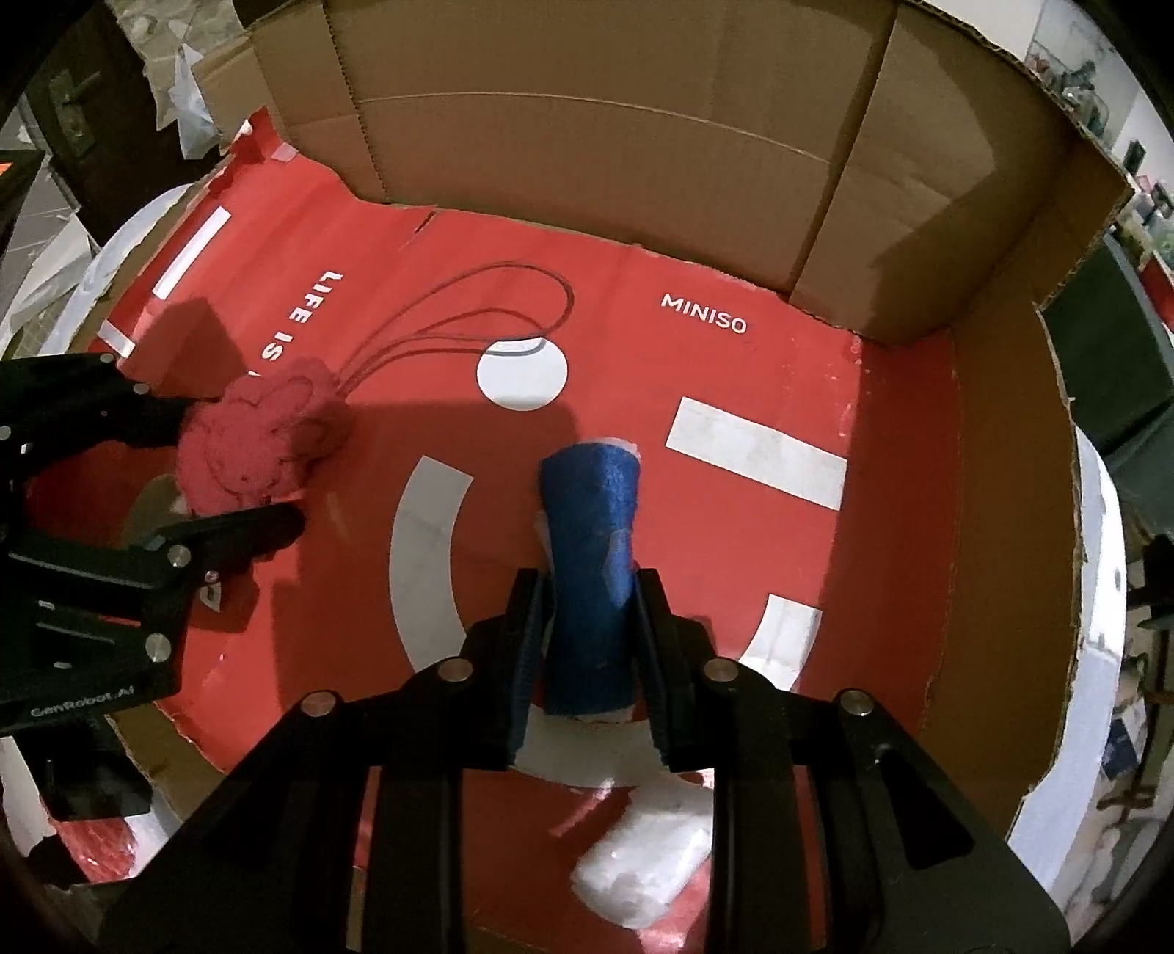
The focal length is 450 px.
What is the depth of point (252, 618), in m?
0.120
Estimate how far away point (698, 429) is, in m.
0.149
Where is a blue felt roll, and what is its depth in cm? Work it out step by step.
Position in the image: (585, 481)
Edge pixels: (553, 579), (633, 579)
Size in pixels = 633 - 553 = 80 px
Real size ≈ 2.0 cm
Depth = focal length × real size / size in pixels = 450 × 2.0 / 80 = 11.2 cm
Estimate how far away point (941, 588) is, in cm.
10.0
